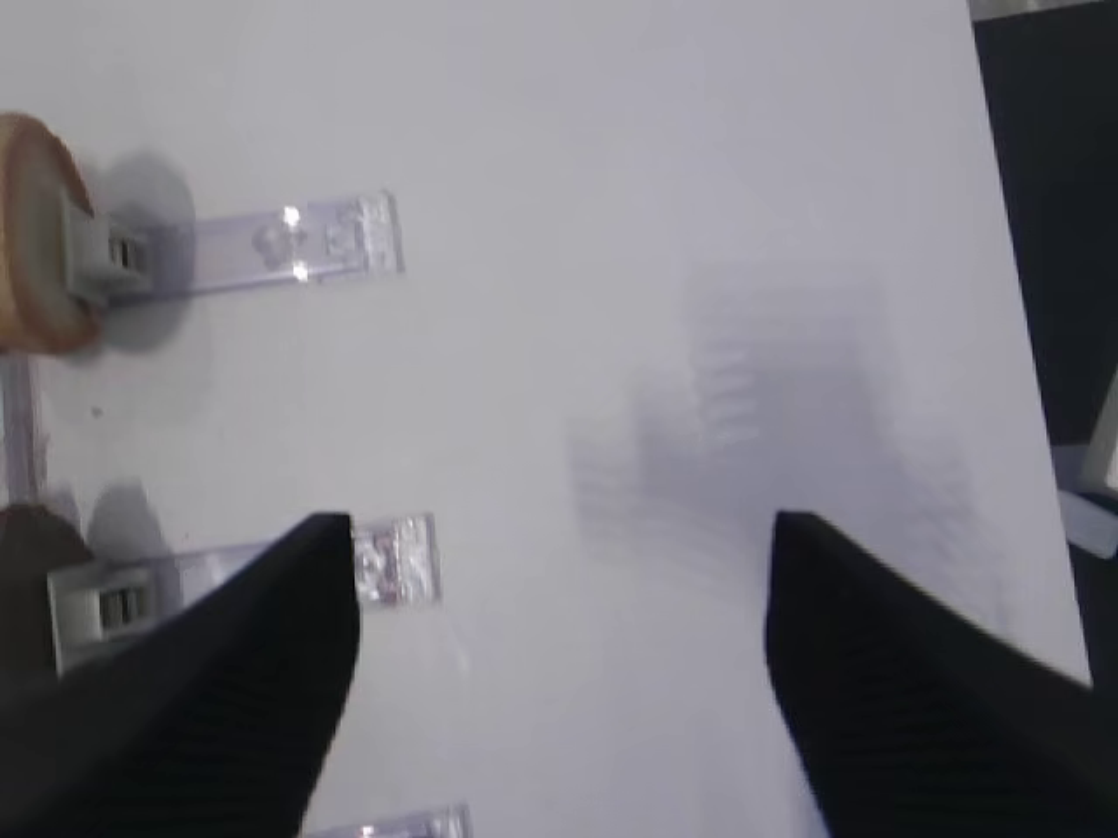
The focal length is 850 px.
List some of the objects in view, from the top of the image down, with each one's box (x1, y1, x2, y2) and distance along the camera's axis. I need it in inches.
- round wooden object: [0, 113, 98, 354]; 12.3 in
- clear plastic strip: [112, 192, 402, 306]; 14.9 in
- clear plastic strip: [114, 515, 440, 620]; 14.5 in

